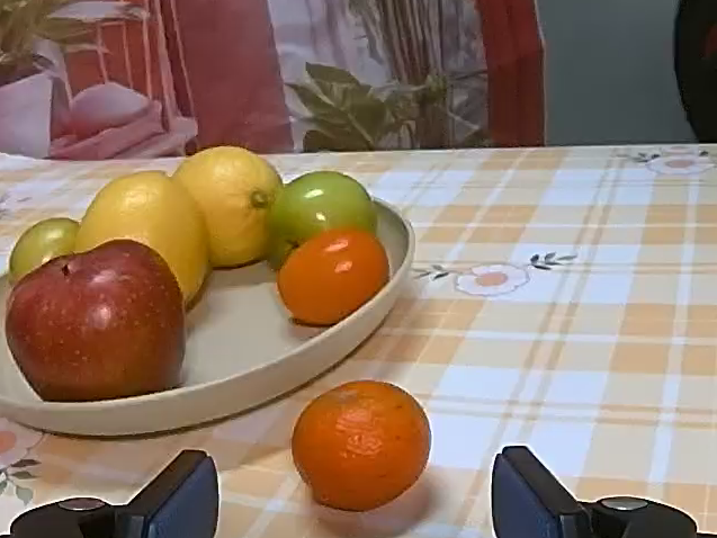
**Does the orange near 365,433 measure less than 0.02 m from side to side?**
No

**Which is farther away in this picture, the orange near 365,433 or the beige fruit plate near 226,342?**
The beige fruit plate

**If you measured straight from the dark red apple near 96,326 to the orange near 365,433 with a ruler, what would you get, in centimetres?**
~9.3 cm

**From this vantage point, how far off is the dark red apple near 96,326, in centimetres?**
~25.2 cm

